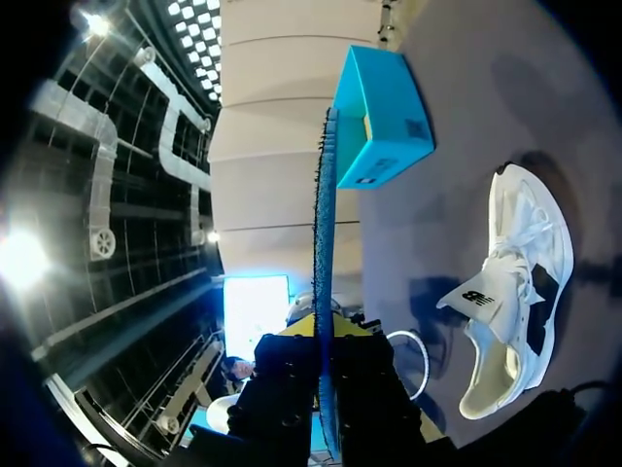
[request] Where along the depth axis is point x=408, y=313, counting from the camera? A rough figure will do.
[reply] 50 centimeters
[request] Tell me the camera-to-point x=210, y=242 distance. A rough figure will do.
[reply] 540 centimeters
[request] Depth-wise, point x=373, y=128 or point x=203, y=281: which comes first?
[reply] point x=373, y=128
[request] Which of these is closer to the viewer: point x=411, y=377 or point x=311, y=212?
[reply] point x=411, y=377
